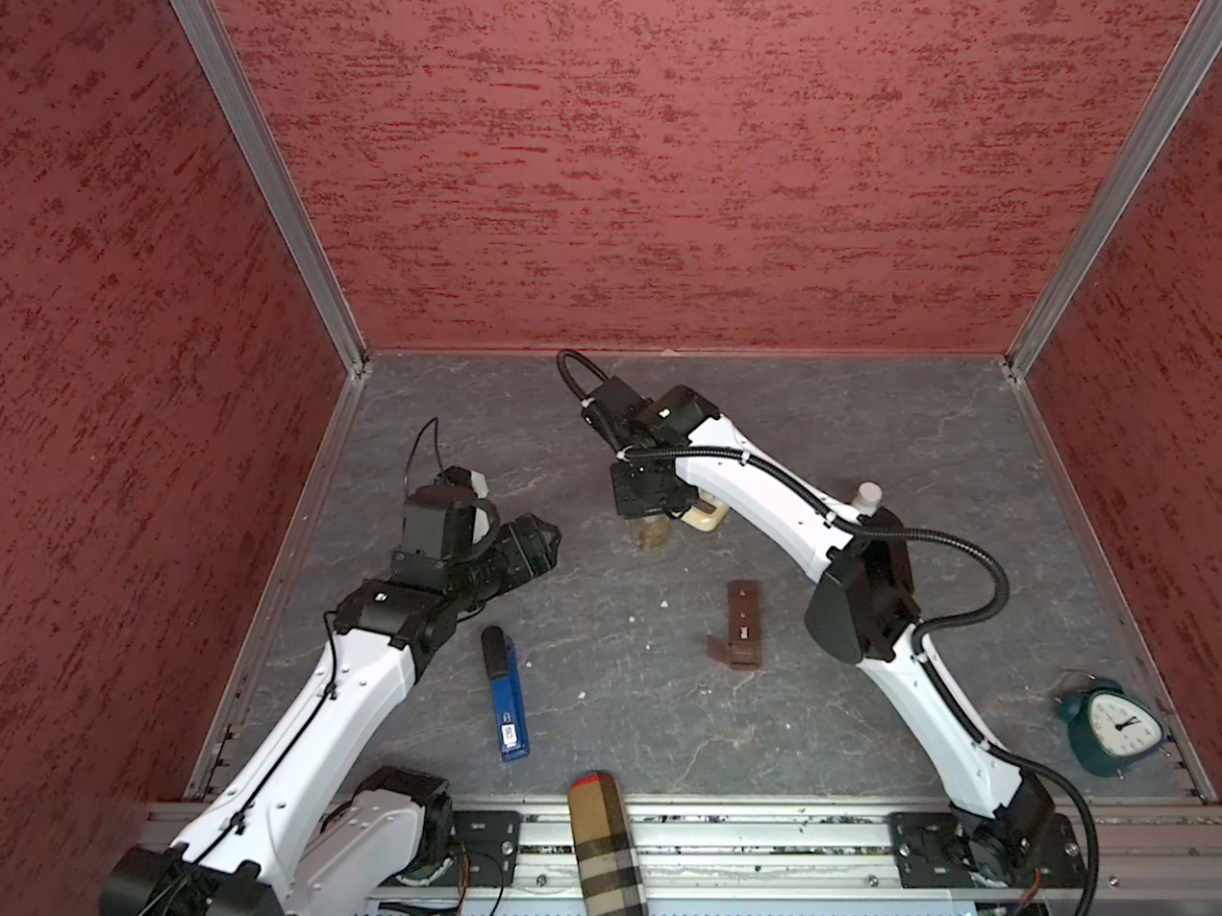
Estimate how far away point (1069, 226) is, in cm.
105.9
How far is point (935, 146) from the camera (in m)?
0.958
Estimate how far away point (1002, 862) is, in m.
0.652
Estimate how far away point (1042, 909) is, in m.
0.737
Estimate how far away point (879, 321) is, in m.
1.206
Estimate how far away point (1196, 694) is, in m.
0.875
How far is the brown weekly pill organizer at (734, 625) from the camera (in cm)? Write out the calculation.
Actual size ~ 11.4 cm
Edges: (734, 581), (734, 669)
Size in the image = 669 - 581 = 88 px
Focal length ~ 700 px
Distance from the camera = focal length * actual size / size in the image = 700 * 11.4 / 88 = 90.7 cm
